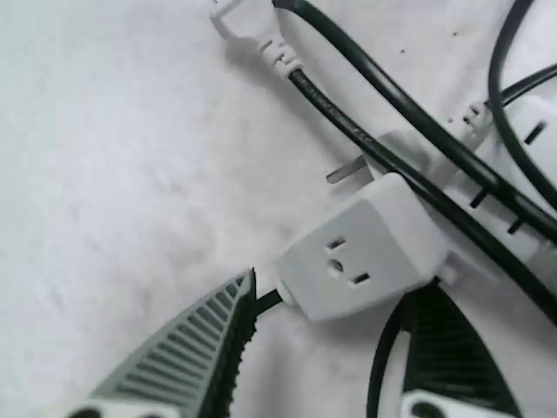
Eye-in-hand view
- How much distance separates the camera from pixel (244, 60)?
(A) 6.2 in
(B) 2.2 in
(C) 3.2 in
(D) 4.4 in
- A
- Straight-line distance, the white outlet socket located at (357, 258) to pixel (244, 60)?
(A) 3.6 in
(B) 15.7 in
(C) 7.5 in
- A
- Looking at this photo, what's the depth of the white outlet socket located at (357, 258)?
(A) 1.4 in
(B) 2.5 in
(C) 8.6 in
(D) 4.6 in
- D
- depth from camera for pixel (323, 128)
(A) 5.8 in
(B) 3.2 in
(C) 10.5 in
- A
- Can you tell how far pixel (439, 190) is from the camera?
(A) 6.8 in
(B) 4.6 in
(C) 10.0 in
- B
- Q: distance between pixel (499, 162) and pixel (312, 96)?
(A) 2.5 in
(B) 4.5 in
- A
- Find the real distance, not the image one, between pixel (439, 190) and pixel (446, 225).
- 0.5 in
